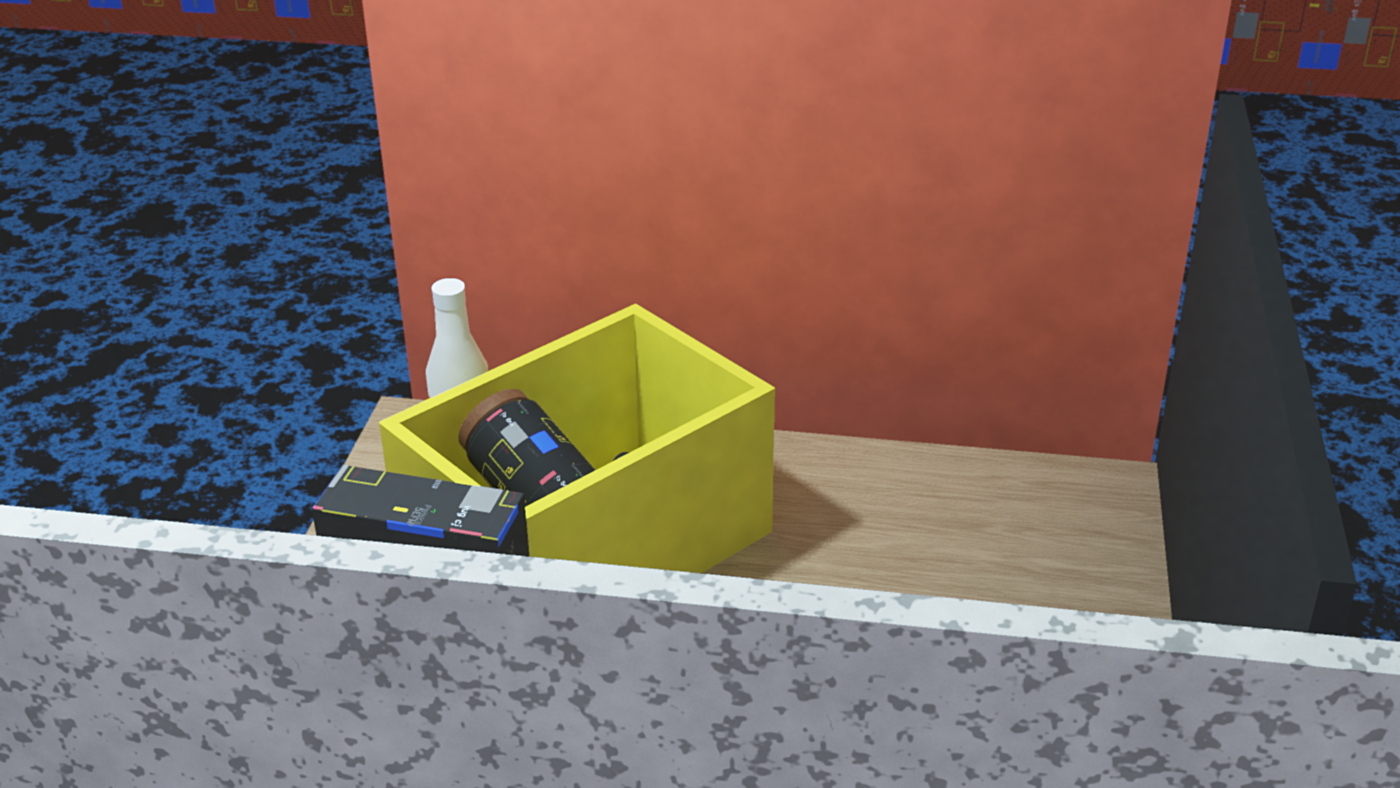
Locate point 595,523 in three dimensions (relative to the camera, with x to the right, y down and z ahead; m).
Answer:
(-0.091, 0.112, 1.493)

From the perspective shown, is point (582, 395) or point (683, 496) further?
point (582, 395)

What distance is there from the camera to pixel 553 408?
1.67 m

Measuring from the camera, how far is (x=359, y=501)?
138.7 cm

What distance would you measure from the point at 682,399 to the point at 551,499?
0.896 ft

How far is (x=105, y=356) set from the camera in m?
3.36

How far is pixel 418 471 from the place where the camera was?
152.1cm

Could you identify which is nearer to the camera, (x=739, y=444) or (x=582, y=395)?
(x=739, y=444)

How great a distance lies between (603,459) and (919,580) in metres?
0.35

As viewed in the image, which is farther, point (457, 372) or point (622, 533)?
point (457, 372)

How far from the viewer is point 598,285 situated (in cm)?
189.8

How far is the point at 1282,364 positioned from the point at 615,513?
586 millimetres

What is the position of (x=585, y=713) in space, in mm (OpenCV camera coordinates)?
(-53, 147, 790)

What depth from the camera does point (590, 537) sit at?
149.7 cm

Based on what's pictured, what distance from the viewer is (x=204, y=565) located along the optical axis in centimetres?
77.5

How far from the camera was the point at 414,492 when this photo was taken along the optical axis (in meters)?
1.40

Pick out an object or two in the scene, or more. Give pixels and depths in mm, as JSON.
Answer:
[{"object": "jar", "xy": [520, 447], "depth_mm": 1510}]

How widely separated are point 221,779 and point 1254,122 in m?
3.76
